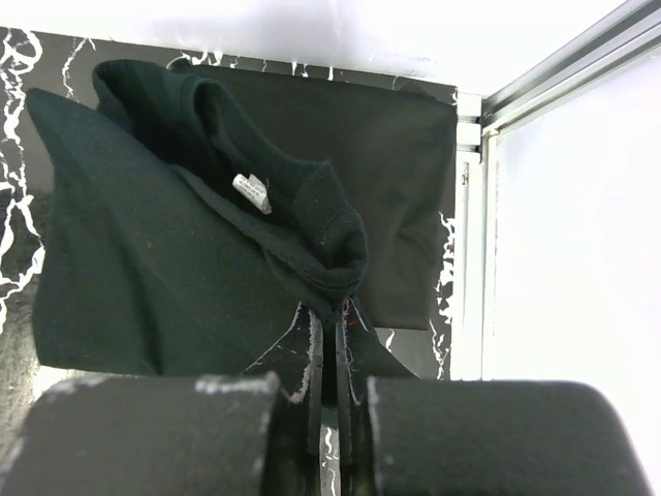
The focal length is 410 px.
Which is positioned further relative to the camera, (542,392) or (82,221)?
(82,221)

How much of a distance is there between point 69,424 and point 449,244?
374mm

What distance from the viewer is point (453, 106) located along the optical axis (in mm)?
378

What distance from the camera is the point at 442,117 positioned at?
1.213ft

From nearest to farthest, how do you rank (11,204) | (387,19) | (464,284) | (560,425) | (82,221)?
(560,425), (82,221), (387,19), (11,204), (464,284)

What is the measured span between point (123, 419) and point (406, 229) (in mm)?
342

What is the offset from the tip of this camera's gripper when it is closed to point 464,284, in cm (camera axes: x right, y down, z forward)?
(12.6, 1.2, 23.9)

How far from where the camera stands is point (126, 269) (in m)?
0.267

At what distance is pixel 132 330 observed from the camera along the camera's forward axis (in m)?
0.268

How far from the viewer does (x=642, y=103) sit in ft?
0.862

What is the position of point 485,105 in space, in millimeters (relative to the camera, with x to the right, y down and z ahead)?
(152, -147, 404)

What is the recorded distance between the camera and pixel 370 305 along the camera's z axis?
0.354m

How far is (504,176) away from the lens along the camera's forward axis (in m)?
0.399

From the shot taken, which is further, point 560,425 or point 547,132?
point 547,132

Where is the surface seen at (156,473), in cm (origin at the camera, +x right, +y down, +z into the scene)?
(-1.3, 1.6, 3.0)

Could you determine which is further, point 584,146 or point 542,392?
point 584,146

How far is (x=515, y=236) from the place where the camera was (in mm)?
383

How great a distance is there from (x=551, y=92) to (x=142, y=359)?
0.376 metres

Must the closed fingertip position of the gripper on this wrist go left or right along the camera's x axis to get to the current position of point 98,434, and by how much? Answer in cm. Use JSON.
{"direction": "left", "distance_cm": 1.7}

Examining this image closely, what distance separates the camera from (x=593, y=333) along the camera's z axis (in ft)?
0.967

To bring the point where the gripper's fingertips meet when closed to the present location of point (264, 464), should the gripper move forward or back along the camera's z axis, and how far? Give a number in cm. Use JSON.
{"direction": "back", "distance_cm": 11.5}

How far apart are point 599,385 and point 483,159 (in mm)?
223

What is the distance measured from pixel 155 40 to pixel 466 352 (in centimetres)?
38.9

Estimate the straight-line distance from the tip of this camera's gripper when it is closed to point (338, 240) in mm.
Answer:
25

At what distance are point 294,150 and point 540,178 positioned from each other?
0.712 ft

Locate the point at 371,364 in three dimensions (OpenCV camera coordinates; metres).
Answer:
(0.008, 0.024, 0.085)

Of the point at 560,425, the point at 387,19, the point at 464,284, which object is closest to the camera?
the point at 560,425
